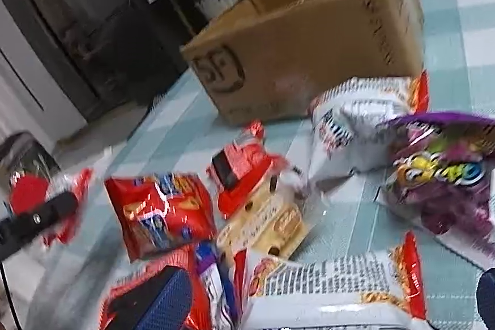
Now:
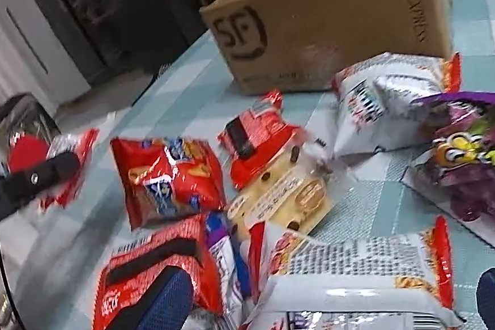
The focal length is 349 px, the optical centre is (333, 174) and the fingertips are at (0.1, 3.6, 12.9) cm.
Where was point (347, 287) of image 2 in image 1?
[317, 305]
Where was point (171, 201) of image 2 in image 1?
[165, 233]
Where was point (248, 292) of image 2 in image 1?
[235, 313]
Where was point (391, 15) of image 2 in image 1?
[356, 40]
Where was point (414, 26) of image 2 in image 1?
[380, 49]
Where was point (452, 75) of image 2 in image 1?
[420, 93]
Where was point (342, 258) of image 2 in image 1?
[311, 279]
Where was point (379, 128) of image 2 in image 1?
[350, 152]
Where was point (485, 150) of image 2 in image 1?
[442, 167]
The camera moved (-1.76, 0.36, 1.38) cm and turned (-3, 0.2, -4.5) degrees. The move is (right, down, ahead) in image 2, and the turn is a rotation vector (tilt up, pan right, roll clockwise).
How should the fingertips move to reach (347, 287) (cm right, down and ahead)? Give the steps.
Match in image 1: (317, 305)
Lens distortion: small
Corrected for the turn = (317, 305) rotated by (3, -0.2, 4.5) degrees = (307, 283)
Disparity in x = 307 - 347 = -40 px
Pixels from centre = 307 - 333 = -26 px
Depth = (focal length * move right - pixels from centre * move ahead) / disparity = (349 * (-1.76) - (-26) * 1.38) / (-40) = (-614.24 - (-35.88)) / (-40) = -578.36 / (-40) = 14.5 cm
Right of the camera = (x - centre x) * depth / focal length = (347 - 333) * 14.5 / 349 = 0.6 cm
Down from the camera = (y - centre y) * depth / focal length = (287 - 174) * 14.5 / 349 = 4.7 cm
From the fingertips = (right, down, depth) - fingertips = (0.6, 4.7, 14.5) - (0.1, 3.6, 12.9) = (0.5, 1.1, 1.6) cm
Between the fingers? maybe
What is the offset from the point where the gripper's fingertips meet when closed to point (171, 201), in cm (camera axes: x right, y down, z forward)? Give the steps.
Match in image 1: (165, 233)
Lens distortion: too large to triangulate
Depth by eye ≈ 24.2 cm
Right of the camera ≈ -12.2 cm
Down from the camera ≈ 2.0 cm
From the fingertips = (right, down, depth) - fingertips = (-12.2, 2.0, 24.2) - (0.1, 3.6, 12.9) = (-12.3, -1.6, 11.3) cm
Between the fingers? no
